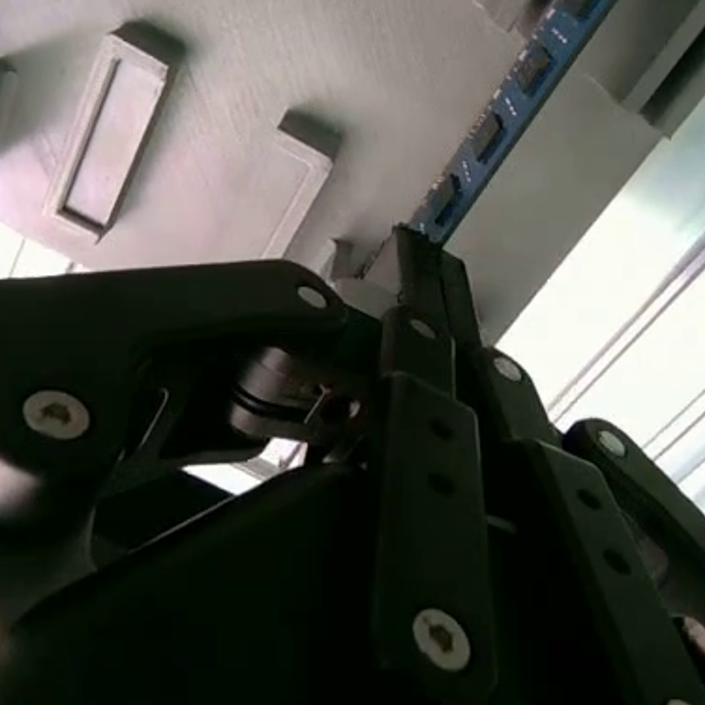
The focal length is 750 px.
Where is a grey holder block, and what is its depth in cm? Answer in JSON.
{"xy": [132, 75], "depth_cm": 18.7}
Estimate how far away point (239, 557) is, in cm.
7.3
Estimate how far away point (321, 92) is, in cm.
19.6
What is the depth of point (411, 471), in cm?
8.6
